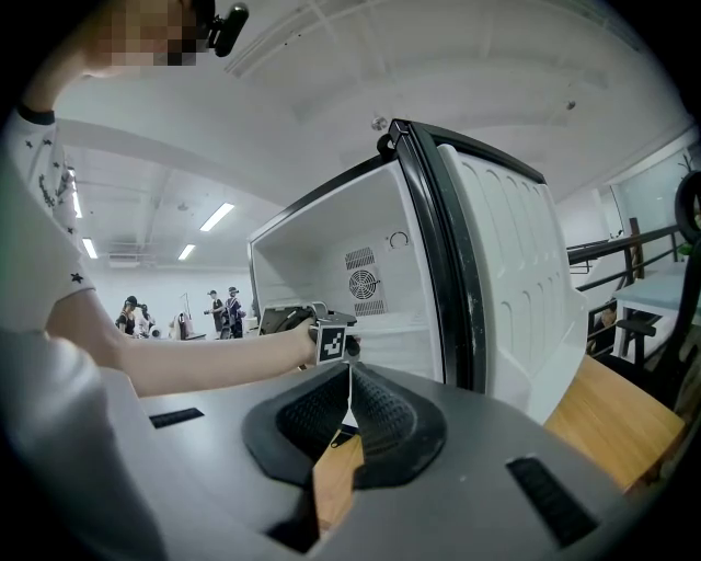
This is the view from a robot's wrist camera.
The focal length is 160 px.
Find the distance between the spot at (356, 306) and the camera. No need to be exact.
Roughly 47 centimeters
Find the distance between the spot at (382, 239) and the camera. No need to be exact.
Roughly 42 centimeters
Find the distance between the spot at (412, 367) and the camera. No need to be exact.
Roughly 39 centimeters
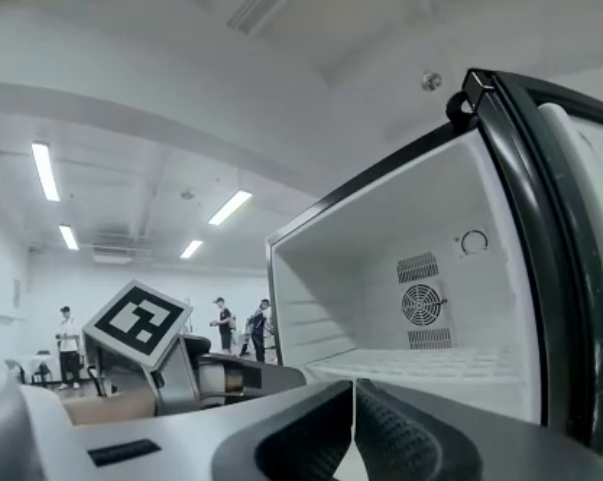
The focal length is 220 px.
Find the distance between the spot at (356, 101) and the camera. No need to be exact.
Roughly 249 centimeters
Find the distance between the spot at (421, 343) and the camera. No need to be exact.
Roughly 34 centimeters
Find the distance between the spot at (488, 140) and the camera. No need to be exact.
Roughly 14 centimeters
